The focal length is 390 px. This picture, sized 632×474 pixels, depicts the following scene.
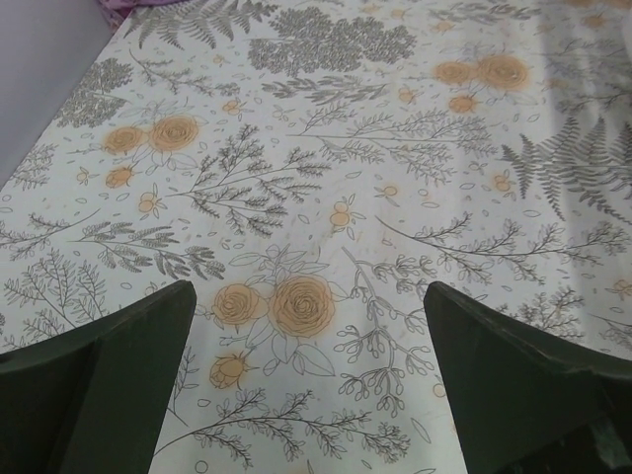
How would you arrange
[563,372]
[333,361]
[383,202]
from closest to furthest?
[563,372], [333,361], [383,202]

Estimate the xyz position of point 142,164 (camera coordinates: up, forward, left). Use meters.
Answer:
(0.060, 0.293, 0.135)

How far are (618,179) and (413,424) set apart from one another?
22.2cm

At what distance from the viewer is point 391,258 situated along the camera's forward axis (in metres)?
0.243

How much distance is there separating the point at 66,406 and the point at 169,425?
145 millimetres

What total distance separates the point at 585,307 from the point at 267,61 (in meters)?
0.313

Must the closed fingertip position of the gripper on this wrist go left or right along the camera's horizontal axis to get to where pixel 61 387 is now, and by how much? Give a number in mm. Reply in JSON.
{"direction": "left", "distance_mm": 46}

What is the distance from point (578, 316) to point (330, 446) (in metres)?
0.158

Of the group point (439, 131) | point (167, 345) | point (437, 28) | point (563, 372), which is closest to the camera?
point (563, 372)

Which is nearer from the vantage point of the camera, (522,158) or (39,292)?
(39,292)

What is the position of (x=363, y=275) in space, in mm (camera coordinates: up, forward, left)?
(-20, 239, -28)

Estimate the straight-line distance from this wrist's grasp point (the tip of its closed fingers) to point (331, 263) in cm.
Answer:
9.6

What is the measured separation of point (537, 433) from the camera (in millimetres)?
77

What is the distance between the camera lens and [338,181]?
275 mm

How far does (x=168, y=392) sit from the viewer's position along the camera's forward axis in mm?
127

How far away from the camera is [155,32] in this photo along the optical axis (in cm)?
38.0

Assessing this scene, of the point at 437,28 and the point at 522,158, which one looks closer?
the point at 522,158

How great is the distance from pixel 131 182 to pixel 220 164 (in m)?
0.067

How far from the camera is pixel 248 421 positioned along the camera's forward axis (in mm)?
201

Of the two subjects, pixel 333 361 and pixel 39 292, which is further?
pixel 39 292

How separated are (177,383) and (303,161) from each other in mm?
171

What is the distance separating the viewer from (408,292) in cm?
23.1

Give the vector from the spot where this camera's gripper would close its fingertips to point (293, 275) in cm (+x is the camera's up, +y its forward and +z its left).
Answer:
(-0.2, 9.2, 1.2)

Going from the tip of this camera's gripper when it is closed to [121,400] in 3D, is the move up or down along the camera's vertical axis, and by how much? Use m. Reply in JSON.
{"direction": "down", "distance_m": 0.021}

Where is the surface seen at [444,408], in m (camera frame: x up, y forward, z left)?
(-0.086, 0.199, -0.066)

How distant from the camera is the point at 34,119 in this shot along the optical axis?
34.1 cm

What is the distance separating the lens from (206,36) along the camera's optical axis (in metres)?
0.372
